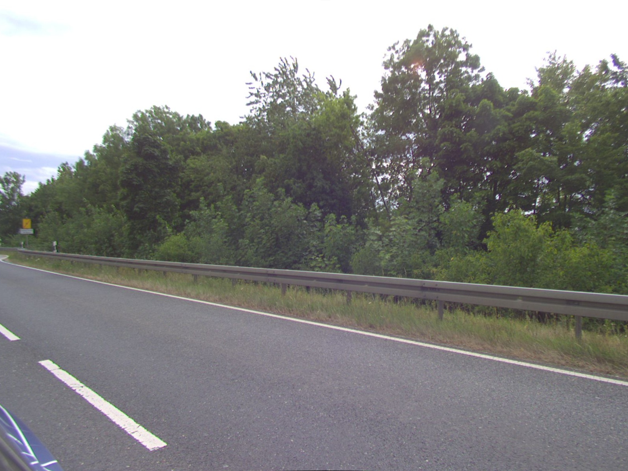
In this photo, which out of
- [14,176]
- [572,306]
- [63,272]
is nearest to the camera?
[572,306]

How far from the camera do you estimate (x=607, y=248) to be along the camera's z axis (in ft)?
23.4

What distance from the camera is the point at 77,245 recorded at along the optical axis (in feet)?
81.5

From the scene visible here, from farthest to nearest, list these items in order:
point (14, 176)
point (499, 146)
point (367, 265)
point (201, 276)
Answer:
point (14, 176), point (499, 146), point (201, 276), point (367, 265)

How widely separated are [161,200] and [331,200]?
8266 millimetres

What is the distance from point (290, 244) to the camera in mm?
13102

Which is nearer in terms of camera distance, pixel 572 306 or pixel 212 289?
pixel 572 306

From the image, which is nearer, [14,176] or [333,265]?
[333,265]

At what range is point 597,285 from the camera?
22.2 feet

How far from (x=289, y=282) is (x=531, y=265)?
15.9 ft

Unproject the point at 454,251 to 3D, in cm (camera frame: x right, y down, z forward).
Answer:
(336, 37, 923)

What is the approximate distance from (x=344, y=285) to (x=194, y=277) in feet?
20.3

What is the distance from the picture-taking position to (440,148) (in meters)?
14.5

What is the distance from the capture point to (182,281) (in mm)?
12019

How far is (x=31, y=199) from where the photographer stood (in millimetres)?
65823

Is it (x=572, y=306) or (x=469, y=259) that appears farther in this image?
(x=469, y=259)

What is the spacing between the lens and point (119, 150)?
30536 millimetres

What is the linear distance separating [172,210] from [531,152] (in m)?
15.4

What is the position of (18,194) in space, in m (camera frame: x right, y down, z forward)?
(-42.64, -5.69, 58.14)

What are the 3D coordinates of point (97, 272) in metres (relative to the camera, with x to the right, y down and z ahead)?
(-8.62, 1.44, 15.92)

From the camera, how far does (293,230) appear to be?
12.6 meters

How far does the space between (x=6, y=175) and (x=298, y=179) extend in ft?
191

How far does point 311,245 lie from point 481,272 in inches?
207
